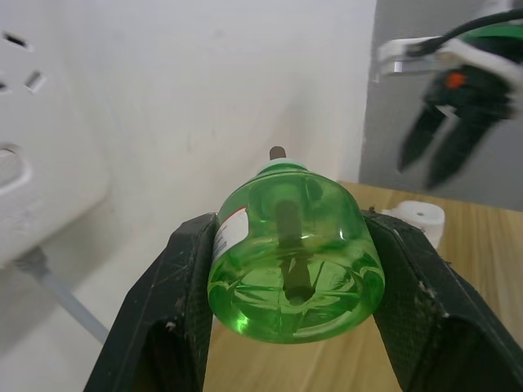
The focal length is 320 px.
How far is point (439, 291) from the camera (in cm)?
6.0
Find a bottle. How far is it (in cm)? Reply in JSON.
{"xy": [297, 273], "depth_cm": 7.2}
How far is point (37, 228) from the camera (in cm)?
11.6
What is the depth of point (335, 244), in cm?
6.8
